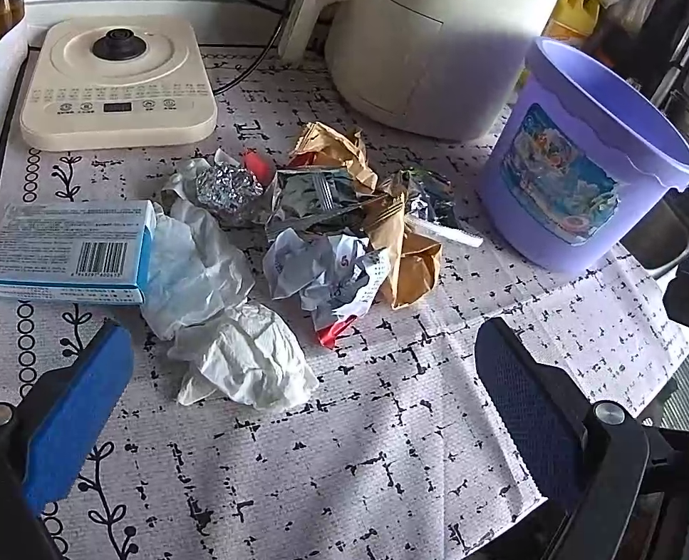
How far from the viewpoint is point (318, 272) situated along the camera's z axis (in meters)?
0.240

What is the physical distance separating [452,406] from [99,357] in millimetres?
234

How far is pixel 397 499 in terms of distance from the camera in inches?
9.07

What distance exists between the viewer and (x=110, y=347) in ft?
0.330

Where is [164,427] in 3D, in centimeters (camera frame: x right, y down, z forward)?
(-9.2, 8.2, 21.2)

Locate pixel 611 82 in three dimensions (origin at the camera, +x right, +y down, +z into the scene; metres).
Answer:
(0.296, -0.195, 0.375)

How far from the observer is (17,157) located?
267 millimetres

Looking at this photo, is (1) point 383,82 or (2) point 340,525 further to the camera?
(1) point 383,82

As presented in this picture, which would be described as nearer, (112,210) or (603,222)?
(112,210)

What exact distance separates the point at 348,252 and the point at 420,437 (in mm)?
123

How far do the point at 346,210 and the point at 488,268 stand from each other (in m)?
0.163

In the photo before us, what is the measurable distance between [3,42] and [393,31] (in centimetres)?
38.6

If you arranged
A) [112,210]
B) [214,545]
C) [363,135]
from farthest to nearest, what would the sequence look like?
[363,135], [112,210], [214,545]

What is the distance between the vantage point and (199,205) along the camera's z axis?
283 mm

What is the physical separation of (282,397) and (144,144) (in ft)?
0.713

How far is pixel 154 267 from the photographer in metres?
0.245

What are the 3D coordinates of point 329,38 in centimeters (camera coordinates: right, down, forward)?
(-1.3, -28.1, 46.1)

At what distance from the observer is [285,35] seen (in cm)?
41.1

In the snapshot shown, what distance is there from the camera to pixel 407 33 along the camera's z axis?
0.354 m

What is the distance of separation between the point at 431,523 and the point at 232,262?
7.78 inches

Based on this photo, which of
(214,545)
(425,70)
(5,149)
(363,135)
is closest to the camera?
(214,545)

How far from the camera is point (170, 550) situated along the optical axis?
0.573 feet

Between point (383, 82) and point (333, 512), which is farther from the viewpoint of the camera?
point (383, 82)
